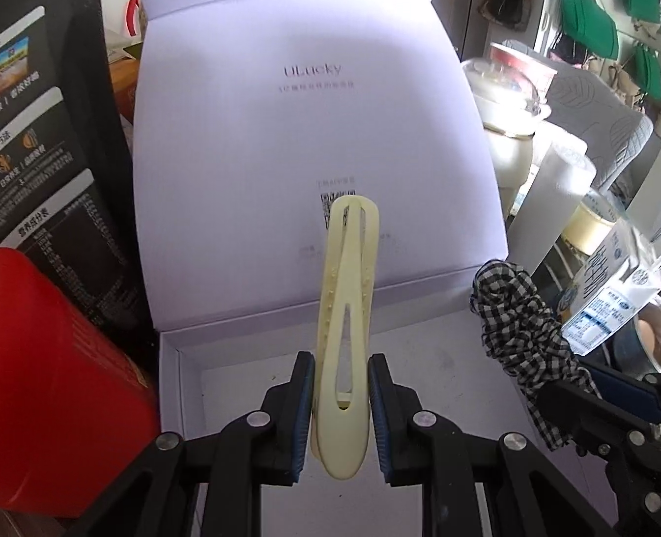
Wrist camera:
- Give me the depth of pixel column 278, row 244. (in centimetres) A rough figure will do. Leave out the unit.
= 15
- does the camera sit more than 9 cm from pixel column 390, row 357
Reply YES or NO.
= YES
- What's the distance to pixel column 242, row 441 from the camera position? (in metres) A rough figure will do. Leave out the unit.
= 0.07
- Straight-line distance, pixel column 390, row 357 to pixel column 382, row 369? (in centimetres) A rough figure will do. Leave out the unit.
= 9
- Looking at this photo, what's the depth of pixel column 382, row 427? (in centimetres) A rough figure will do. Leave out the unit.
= 8
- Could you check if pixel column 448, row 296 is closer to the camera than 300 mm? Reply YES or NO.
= YES
